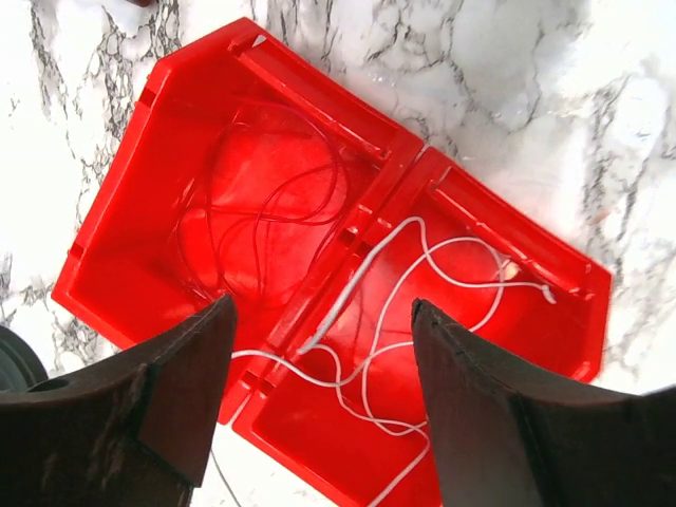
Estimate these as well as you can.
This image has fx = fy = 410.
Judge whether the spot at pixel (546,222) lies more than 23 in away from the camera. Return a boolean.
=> false
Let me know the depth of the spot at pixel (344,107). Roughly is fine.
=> 0.22 m
